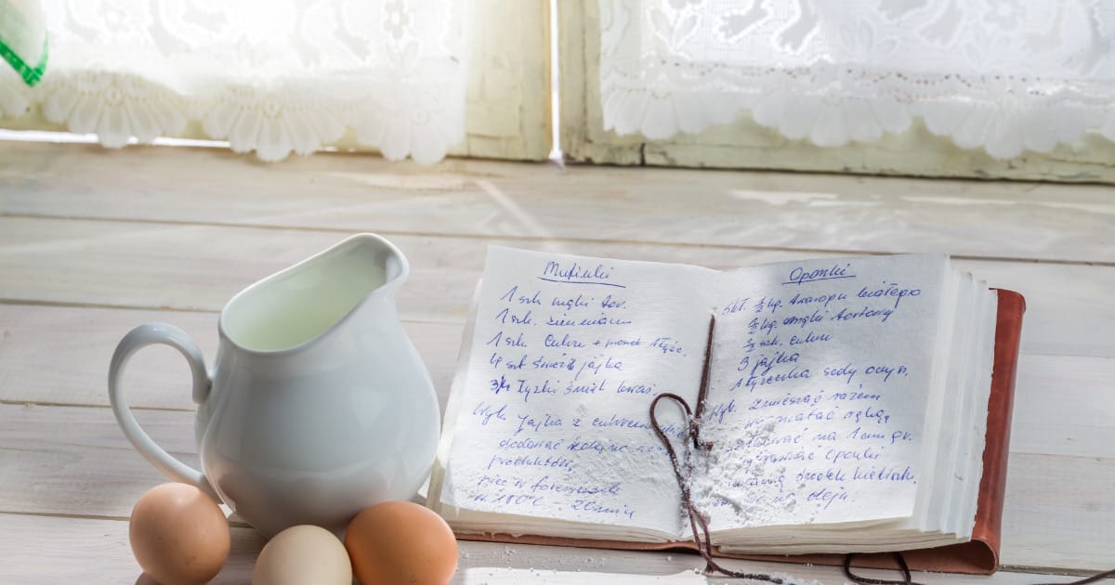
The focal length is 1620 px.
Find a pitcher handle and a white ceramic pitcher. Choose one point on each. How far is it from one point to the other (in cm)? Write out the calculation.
Pitcher handle: pixel (126, 414), depth ~ 78.9 cm
White ceramic pitcher: pixel (302, 395), depth ~ 75.7 cm
Gap in the image plane ~ 9.2 cm
Depth gap = 78.9 - 75.7 = 3.2 cm
Straight-line distance = sqrt(gap in the image plane**2 + depth gap**2) = sqrt(9.2**2 + 3.2**2) = 9.7 cm
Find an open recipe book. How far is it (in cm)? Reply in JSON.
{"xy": [773, 408], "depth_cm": 85.0}
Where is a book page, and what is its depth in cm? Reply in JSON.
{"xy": [576, 388], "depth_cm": 88.1}
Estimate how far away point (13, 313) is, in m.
1.037
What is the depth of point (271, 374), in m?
0.755
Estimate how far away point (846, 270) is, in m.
0.897
